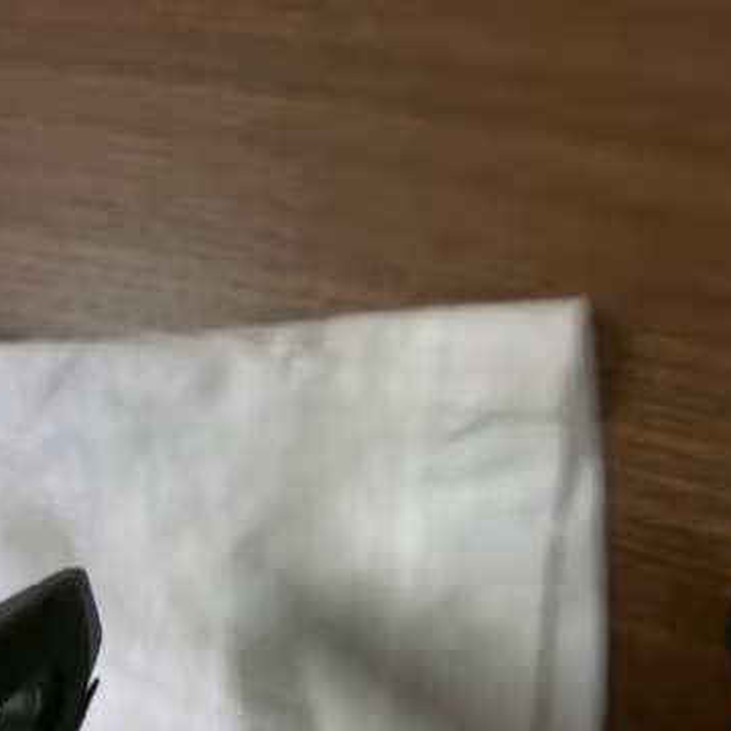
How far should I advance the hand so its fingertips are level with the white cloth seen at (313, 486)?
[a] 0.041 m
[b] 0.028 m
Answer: [b] 0.028 m
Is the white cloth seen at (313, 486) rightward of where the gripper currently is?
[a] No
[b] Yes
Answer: [a] No
